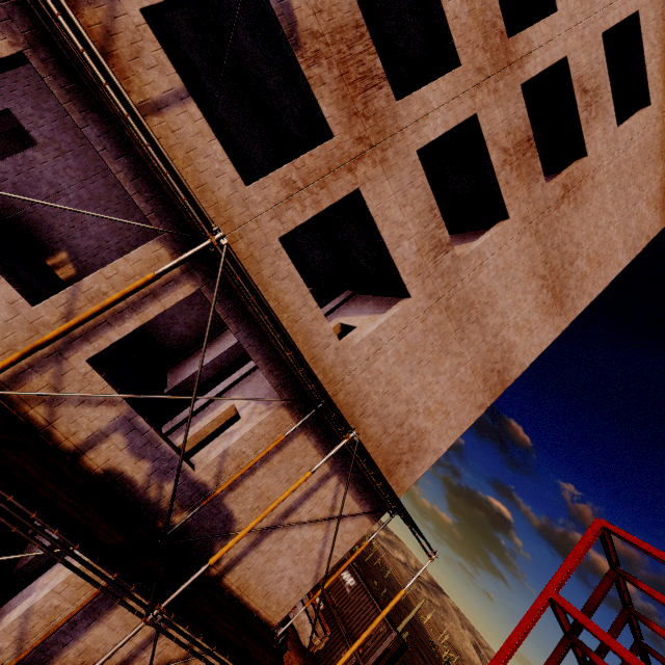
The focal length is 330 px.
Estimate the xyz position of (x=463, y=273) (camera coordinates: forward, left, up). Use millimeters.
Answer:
(8969, -3545, 1584)

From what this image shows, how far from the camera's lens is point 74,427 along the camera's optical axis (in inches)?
223

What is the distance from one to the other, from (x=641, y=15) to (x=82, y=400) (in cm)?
1880

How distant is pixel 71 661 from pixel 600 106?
62.8ft

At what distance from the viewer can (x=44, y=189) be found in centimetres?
1107

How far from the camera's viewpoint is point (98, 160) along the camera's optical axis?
11578mm

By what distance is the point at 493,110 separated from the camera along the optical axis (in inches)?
338

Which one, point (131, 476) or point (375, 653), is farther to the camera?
point (375, 653)

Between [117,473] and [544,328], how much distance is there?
1215 centimetres

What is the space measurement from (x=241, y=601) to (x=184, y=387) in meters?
8.36

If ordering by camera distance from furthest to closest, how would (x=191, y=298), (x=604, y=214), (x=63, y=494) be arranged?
1. (x=191, y=298)
2. (x=604, y=214)
3. (x=63, y=494)

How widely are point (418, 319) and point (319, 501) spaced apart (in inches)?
201

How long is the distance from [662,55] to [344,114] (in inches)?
514

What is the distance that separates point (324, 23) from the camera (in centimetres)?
646

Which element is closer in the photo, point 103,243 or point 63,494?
point 63,494

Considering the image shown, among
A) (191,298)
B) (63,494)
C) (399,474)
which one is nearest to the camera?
(63,494)

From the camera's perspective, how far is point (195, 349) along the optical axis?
17.5 metres

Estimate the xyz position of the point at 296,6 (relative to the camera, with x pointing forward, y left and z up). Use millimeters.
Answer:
(6203, 669, 6077)

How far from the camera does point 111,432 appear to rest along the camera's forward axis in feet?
19.4

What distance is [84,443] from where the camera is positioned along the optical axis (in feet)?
18.9

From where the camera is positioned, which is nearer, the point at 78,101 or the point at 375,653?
the point at 78,101

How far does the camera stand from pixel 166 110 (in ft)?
18.3

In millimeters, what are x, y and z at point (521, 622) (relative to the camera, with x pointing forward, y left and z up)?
(13648, -7741, -11921)
